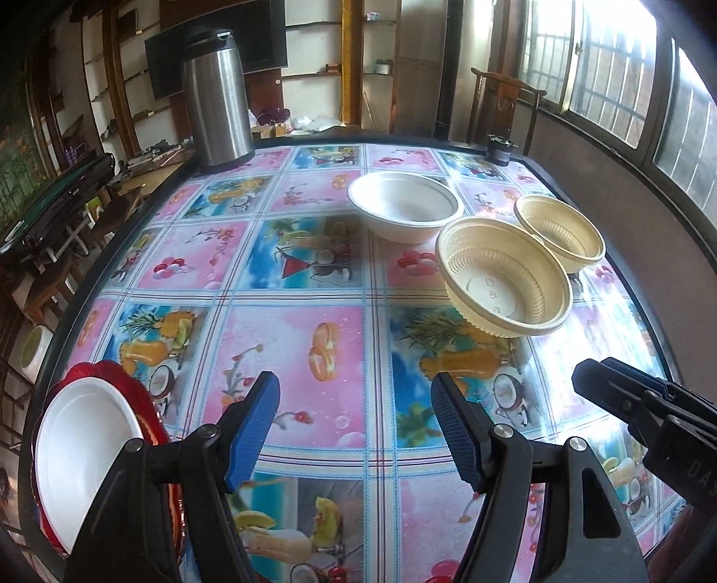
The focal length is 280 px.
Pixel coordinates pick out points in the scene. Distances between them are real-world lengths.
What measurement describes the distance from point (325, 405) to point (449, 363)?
10.3 centimetres

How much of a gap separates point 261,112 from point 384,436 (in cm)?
245.3

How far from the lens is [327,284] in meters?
0.262

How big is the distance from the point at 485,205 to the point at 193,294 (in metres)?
0.413

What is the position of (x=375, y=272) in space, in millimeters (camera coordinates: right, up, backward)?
(19, 31, -271)

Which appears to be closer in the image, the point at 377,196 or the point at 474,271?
the point at 474,271

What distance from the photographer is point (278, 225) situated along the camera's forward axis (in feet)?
1.070

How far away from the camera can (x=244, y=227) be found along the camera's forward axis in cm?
32.7

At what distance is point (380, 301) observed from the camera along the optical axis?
249 millimetres

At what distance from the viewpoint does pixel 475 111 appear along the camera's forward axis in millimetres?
1206

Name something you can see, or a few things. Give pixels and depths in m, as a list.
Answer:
- worktop [287, 340]: 0.224 m

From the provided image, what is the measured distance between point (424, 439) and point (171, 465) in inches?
6.36

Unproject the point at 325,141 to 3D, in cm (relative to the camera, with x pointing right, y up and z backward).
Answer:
(-6.8, 36.4, -54.1)

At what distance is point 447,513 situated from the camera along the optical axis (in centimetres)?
13.8

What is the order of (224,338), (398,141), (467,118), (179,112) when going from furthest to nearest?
(179,112), (467,118), (398,141), (224,338)

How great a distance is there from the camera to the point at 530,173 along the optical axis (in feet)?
1.608

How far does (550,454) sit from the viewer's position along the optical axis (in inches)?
2.41

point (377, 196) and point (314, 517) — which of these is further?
point (377, 196)
